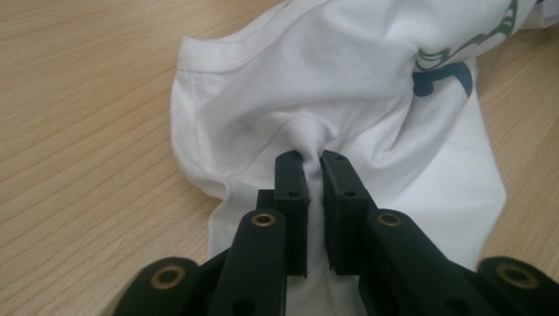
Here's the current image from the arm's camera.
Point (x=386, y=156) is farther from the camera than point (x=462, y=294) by 8 centimeters.
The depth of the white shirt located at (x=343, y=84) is 11 centimeters.
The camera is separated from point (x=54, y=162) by 13 centimeters.
